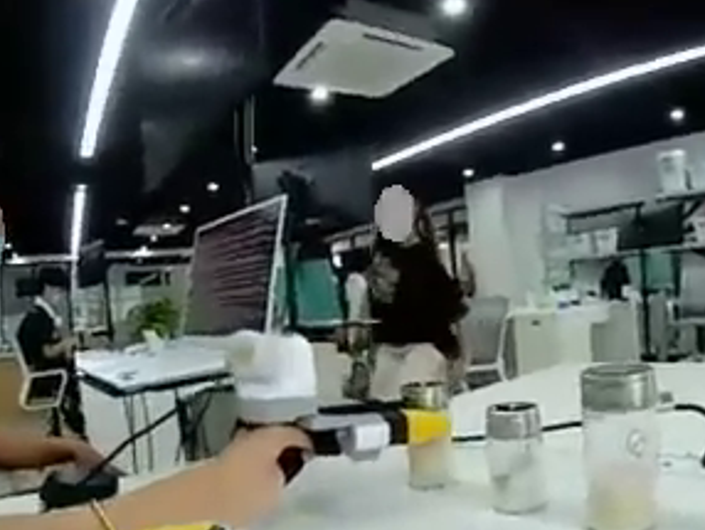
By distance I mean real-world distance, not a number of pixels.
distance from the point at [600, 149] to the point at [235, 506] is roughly 19 feet
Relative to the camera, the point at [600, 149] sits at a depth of 17 feet.
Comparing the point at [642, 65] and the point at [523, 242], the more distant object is the point at [523, 242].
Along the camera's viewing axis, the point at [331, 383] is 8 feet out.
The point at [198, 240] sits 3 feet from the camera.
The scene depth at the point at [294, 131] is 16 feet.
